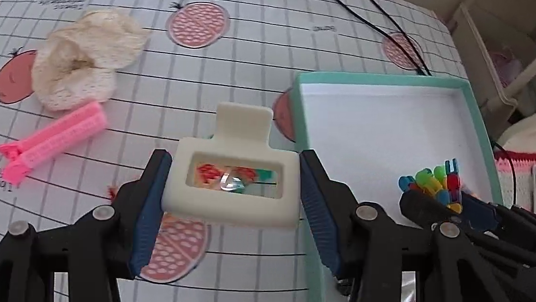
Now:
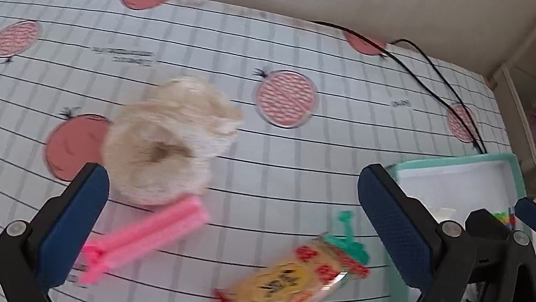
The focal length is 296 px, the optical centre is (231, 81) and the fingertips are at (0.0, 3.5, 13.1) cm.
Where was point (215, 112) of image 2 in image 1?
[122, 31]
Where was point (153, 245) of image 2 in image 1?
[57, 145]
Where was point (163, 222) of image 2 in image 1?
[66, 124]
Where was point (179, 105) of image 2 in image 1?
[88, 26]
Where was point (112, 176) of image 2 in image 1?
[36, 92]
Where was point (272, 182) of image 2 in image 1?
[174, 94]
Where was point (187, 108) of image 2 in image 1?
[95, 28]
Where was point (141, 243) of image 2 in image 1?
[49, 141]
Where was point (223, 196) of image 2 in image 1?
[127, 106]
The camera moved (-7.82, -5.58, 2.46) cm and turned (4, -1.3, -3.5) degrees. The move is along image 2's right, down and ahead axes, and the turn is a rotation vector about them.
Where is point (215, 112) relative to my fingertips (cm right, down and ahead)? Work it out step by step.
Same point in image 1: (122, 31)
Lens distortion: too large to triangulate
Depth ≈ 23.5 cm
Right of the camera = (x - centre x) · depth / focal length = (215 - 231) · 23.5 / 296 = -1.3 cm
Down from the camera = (y - centre y) · depth / focal length = (112 - 81) · 23.5 / 296 = 2.5 cm
Offset = (right, down, depth) - fingertips = (-1.3, 2.5, 23.5) - (0.0, 3.5, 13.1) = (-1.3, -1.0, 10.4) cm
Between the fingers? no
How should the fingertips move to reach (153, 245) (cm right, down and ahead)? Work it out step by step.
Same point in image 1: (57, 145)
Lens distortion: too large to triangulate
Depth ≈ 16.9 cm
Right of the camera ≈ -5.2 cm
Down from the camera ≈ 10.8 cm
Offset = (right, down, depth) - fingertips = (-5.2, 10.8, 16.9) - (0.0, 3.5, 13.1) = (-5.2, 7.3, 3.8) cm
Between the fingers? no
